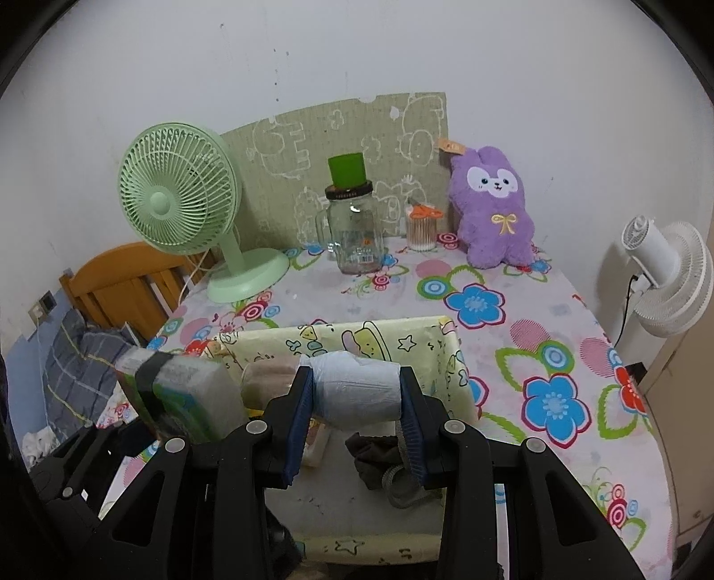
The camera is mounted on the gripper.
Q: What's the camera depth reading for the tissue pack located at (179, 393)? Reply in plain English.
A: Somewhere near 8.3 centimeters.
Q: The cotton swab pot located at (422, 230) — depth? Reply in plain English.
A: Roughly 44.6 centimeters.
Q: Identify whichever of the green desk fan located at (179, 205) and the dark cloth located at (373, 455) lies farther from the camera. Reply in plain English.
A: The green desk fan, it's more distant.
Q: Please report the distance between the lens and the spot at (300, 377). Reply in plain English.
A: About 10.6 centimeters from the camera.
